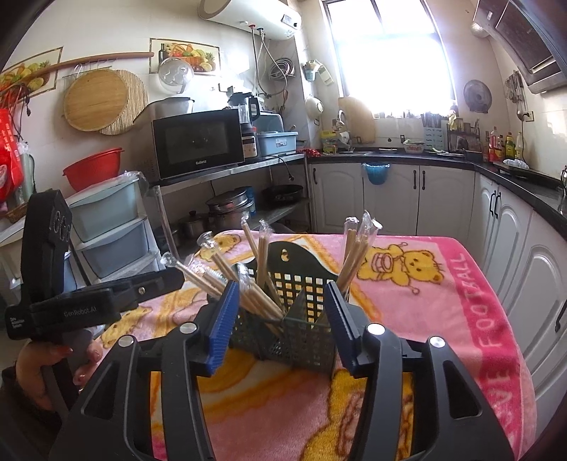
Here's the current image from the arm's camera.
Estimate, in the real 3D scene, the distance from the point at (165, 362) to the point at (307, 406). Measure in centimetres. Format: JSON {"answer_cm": 23.2}
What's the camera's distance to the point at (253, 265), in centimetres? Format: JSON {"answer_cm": 31.0}
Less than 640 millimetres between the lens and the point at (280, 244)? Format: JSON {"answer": true}
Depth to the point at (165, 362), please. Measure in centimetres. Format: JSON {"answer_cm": 5.8}
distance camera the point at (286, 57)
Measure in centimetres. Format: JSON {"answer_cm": 150.6}
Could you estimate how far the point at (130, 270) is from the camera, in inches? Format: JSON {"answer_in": 27.2}
